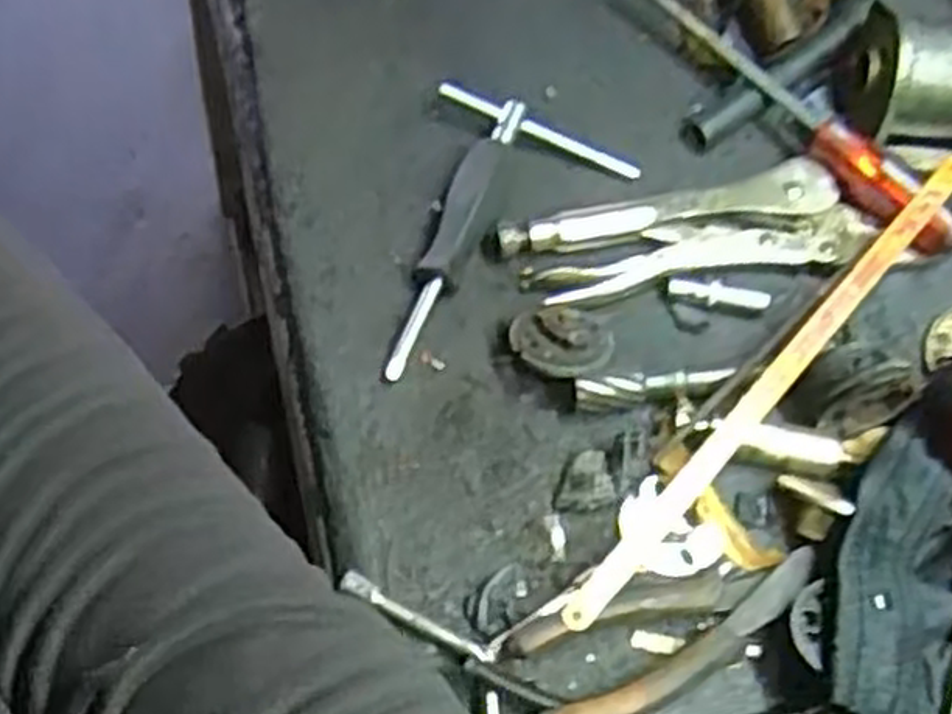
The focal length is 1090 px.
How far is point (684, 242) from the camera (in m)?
0.543
